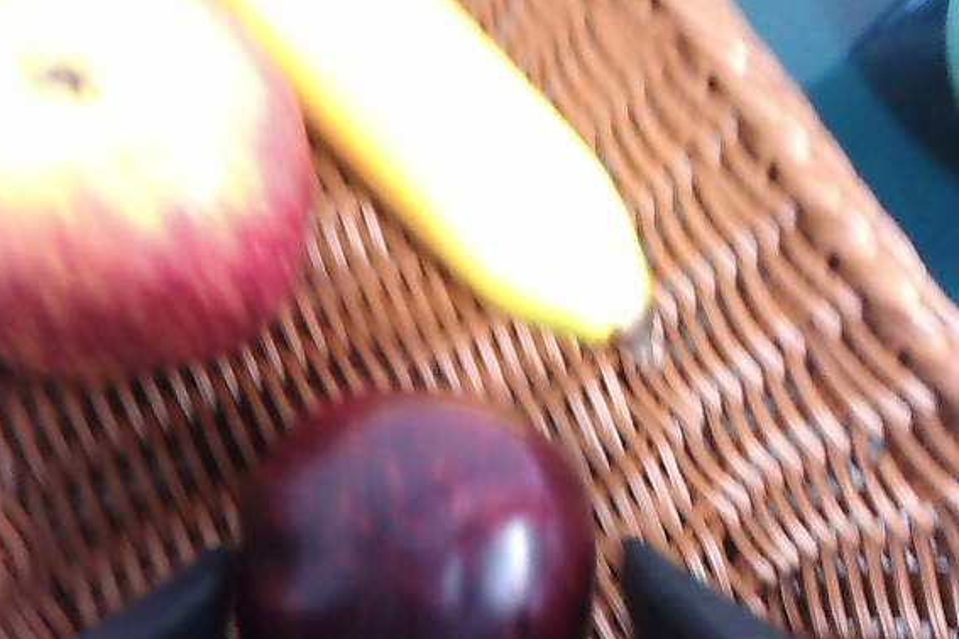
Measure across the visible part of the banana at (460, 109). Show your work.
Actual size ≈ 4.0 cm
Opposite edges: (372, 192), (512, 62)
Size in pixels = √((512 − 372)² + (192 − 62)²) = 191 px
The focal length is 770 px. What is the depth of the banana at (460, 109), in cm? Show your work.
Depth = focal length × actual size ÷ size in pixels = 770 × 4.0 ÷ 191 = 16.1 cm
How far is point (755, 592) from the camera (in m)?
0.168
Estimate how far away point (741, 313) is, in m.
0.153
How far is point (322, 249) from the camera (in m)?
0.179
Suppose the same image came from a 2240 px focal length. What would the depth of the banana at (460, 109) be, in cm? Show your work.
Depth = focal length × actual size ÷ size in pixels = 2240 × 4.0 ÷ 191 = 46.9 cm
